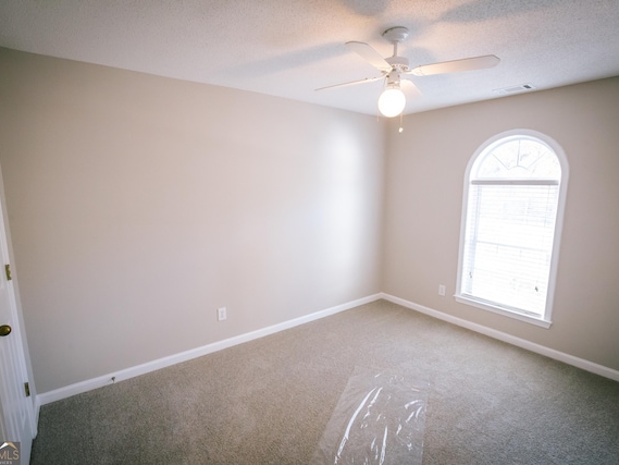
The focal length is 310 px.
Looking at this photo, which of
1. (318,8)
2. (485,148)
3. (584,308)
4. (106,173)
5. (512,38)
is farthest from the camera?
(485,148)

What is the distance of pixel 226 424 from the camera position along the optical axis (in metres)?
2.16

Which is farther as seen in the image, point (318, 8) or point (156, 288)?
point (156, 288)

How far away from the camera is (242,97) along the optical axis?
2.99m

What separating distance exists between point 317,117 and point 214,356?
278cm

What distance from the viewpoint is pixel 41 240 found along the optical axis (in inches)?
86.2

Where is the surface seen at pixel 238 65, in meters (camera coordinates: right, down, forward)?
(-0.54, -1.27, 2.36)

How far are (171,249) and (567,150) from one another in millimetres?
3675

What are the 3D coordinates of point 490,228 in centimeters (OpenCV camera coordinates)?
(201, -5, 355)

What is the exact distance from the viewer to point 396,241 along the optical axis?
173 inches

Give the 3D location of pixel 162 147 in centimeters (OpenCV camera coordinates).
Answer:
(-125, -72, 261)

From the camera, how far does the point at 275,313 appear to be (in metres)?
3.55

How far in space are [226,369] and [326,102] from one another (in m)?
2.92

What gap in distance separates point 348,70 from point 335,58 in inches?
10.6

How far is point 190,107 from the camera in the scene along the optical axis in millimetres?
2723

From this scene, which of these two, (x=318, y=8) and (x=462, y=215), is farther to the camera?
(x=462, y=215)

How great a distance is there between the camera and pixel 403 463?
189 centimetres

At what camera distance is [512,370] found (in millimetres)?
2875

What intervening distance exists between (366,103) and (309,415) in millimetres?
3086

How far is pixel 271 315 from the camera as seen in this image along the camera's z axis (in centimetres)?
351

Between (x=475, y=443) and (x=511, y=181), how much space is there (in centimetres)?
250

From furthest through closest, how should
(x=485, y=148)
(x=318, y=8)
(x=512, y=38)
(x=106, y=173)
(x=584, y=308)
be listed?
1. (x=485, y=148)
2. (x=584, y=308)
3. (x=106, y=173)
4. (x=512, y=38)
5. (x=318, y=8)

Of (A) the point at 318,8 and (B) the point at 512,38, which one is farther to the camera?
(B) the point at 512,38
